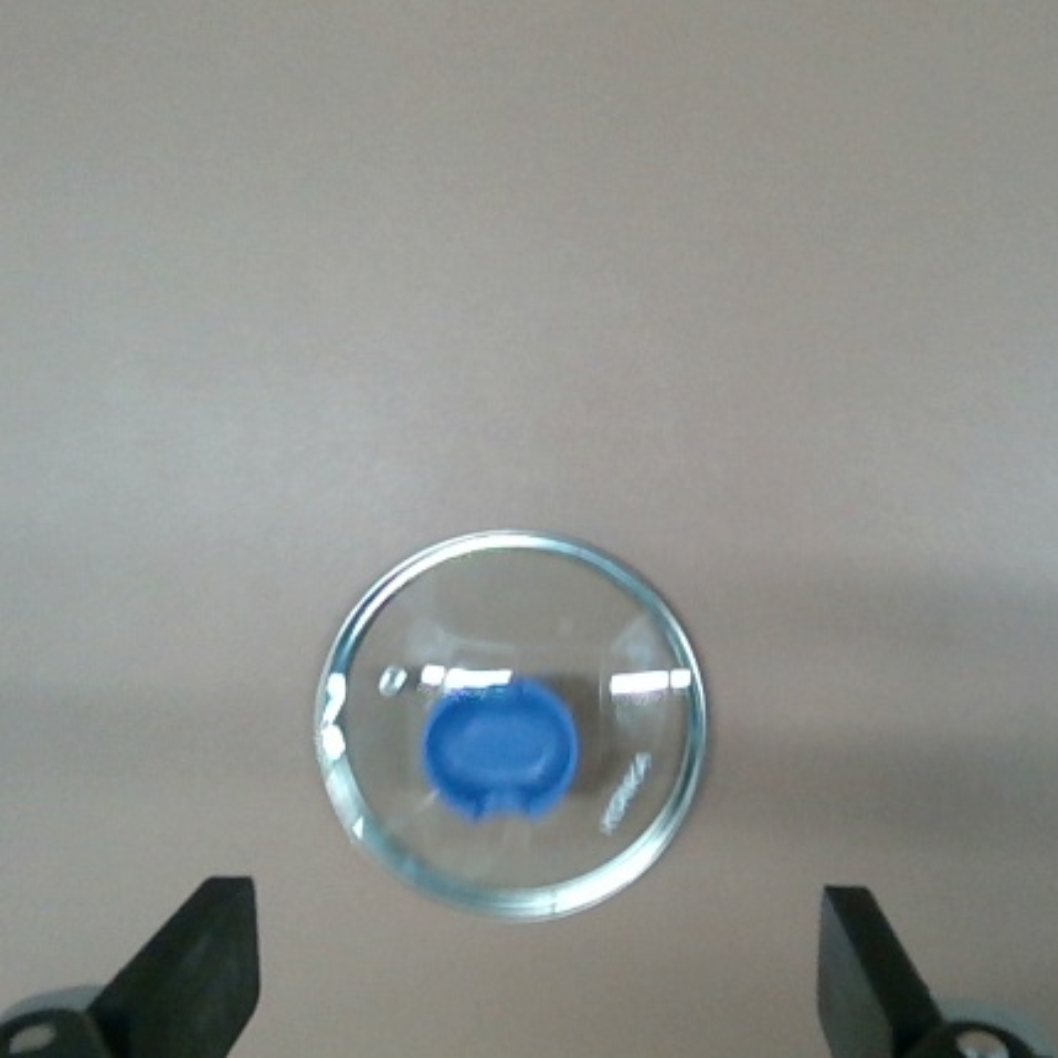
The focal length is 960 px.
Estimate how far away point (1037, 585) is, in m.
0.421
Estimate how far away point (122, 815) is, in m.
0.435
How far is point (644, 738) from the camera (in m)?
0.428
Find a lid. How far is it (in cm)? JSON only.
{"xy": [511, 709], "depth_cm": 37.1}
